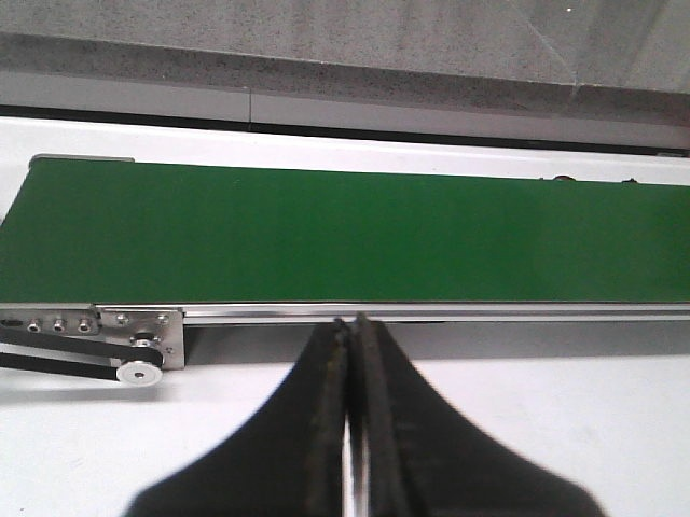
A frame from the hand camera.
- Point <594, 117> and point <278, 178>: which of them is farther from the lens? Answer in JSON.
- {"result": "point <594, 117>"}
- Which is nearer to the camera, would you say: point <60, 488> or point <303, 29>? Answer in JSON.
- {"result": "point <60, 488>"}
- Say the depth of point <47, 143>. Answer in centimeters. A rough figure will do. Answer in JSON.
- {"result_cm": 55}
